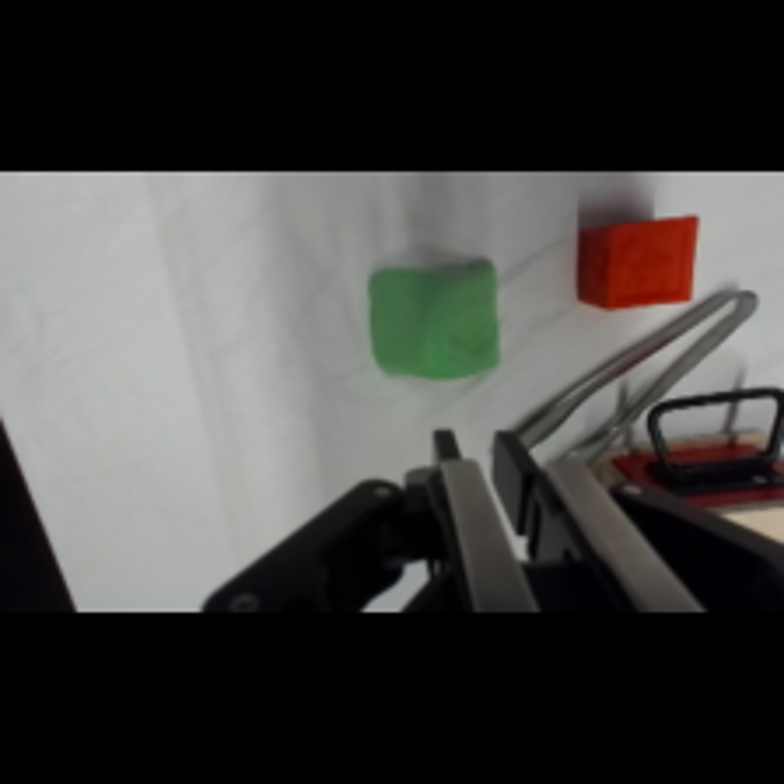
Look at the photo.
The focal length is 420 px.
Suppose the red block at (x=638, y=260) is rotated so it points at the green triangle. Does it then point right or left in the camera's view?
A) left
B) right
A
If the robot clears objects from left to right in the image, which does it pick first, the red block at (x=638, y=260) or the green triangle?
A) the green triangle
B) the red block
A
